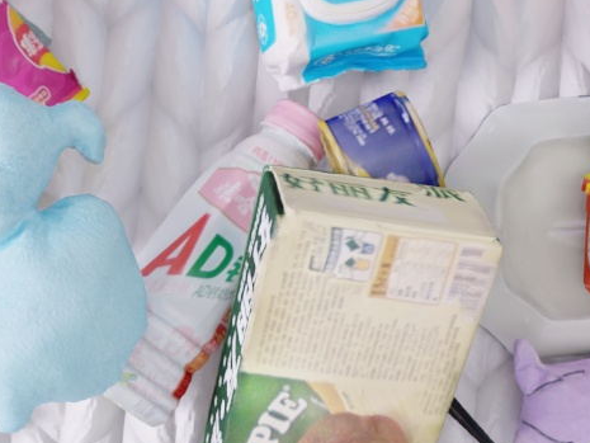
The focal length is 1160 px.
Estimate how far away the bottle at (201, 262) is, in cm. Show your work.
Opposite edges: (288, 99), (119, 407)
Physical span ≈ 19.9 cm
Apparent span = √((288 - 119)² + (407 - 99)²) = 351 px
Depth = focal length × physical span / apparent span = 1160 × 19.9 / 351 = 65.8 cm
